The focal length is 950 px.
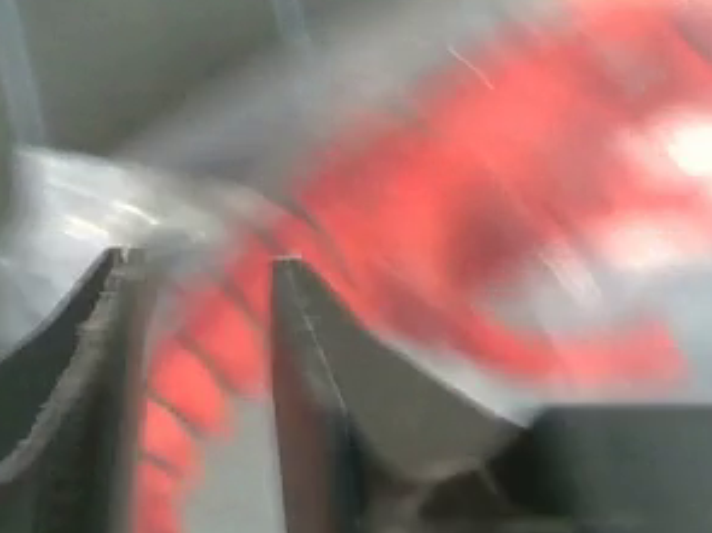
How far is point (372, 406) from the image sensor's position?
3.48 inches

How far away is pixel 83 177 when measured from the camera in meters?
0.277

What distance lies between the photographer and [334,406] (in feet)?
0.290

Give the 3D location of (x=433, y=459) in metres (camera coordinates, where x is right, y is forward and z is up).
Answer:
(0.005, 0.074, -0.014)

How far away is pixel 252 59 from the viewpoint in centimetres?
32.2

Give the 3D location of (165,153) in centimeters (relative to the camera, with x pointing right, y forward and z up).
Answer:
(-6.1, 29.7, 3.6)

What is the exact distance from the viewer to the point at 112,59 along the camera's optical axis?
0.284m

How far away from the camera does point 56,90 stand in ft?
0.889

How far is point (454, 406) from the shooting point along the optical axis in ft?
0.295

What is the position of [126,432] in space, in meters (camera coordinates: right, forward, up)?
(-0.030, 0.124, -0.022)

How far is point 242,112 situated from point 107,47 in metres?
0.054

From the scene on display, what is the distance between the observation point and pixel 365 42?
358mm

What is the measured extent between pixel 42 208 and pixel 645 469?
0.834ft

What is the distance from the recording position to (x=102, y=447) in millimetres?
99
